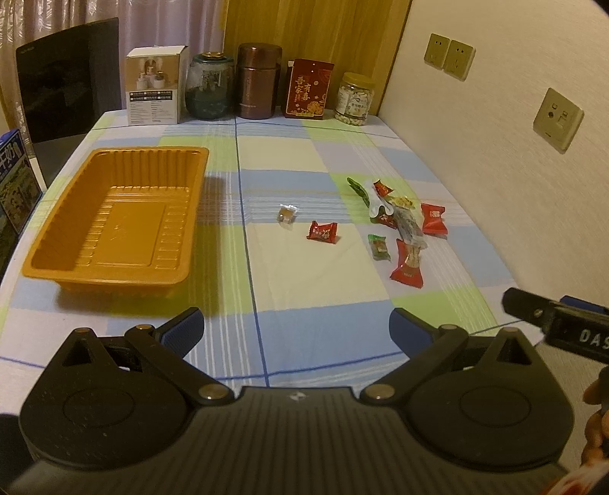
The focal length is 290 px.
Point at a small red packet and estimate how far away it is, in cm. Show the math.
Pixel: (322, 232)
Edges: (309, 228), (337, 233)
Span in the image = √((337 - 309)² + (233 - 228)²) = 28 px
Physical span ≈ 4.1 cm
Distance from the camera = focal length · physical span / span in the image = 290 · 4.1 / 28 = 42.5 cm
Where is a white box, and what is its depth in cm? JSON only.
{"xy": [155, 86], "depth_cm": 52.7}
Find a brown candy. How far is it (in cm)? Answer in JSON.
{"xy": [286, 216], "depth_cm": 42.7}
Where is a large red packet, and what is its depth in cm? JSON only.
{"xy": [408, 265], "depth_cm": 37.5}
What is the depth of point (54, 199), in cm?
37.1
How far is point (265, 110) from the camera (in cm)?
68.2
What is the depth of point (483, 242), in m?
0.485
